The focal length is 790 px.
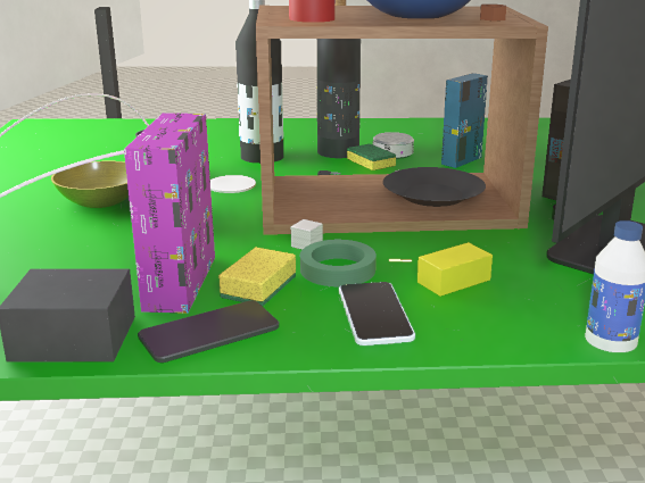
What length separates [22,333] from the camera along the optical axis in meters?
0.903

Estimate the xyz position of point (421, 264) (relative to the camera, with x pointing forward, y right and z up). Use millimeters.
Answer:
(1077, 135, -31)

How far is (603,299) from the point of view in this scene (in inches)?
35.71

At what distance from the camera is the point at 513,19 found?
1.207 metres

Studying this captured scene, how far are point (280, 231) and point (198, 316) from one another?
0.960ft

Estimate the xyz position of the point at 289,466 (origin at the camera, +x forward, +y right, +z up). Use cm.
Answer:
(167.8, -6.8, -47.3)

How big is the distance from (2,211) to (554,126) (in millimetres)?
943

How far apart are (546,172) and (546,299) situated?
405 millimetres

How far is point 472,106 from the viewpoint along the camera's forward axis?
5.053 feet

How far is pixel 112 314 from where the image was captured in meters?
0.908

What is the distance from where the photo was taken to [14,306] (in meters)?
0.897

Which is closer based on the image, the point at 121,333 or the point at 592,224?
the point at 121,333

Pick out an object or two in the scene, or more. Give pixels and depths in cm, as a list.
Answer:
- bottle (250, 90): 153.0 cm
- nut (493, 11): 118.8 cm
- can (395, 143): 159.7 cm

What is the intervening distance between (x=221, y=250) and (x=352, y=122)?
516 mm

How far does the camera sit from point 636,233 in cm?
87.8

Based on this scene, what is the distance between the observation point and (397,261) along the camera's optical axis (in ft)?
3.799
